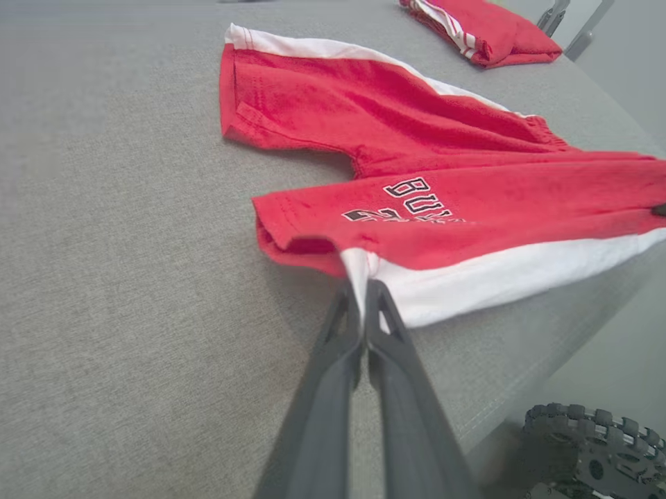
farther target (pixel <60, 120>, pixel <196, 90>):
pixel <196, 90>
nearer the camera, pixel <467, 132> or pixel <116, 340>:
pixel <116, 340>
camera depth of pixel <232, 269>:
21.7 cm
